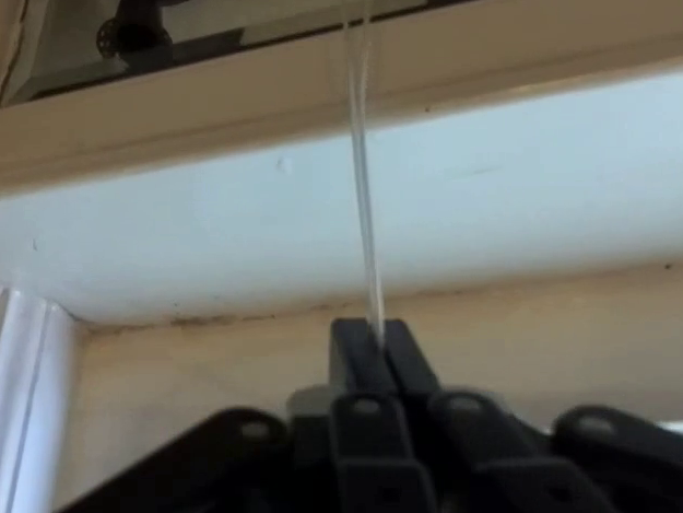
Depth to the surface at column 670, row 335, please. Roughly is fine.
0.24 metres

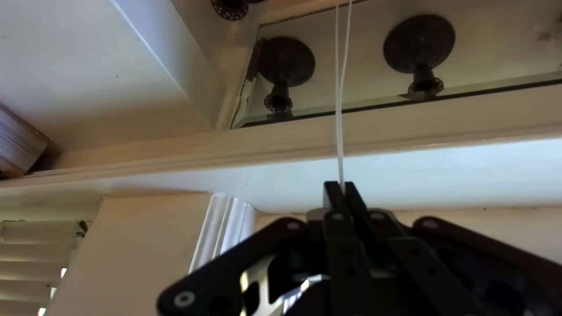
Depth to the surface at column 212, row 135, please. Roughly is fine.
0.32 metres

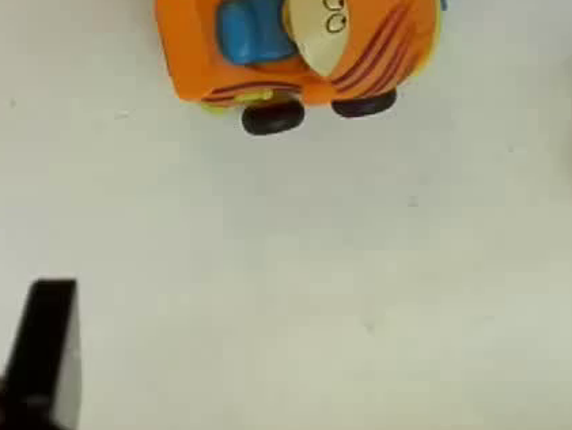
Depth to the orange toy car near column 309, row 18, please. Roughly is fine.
0.40 metres

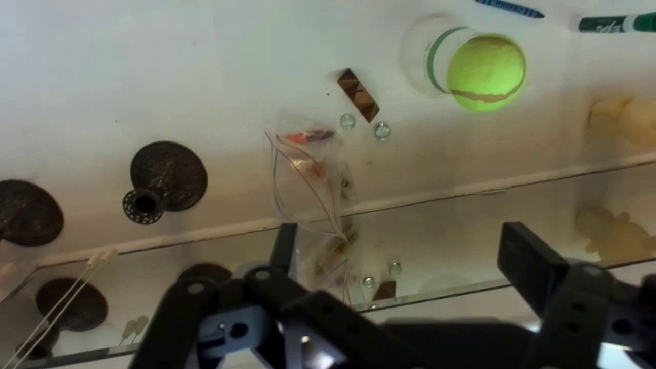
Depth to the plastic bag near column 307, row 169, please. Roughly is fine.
0.44 metres

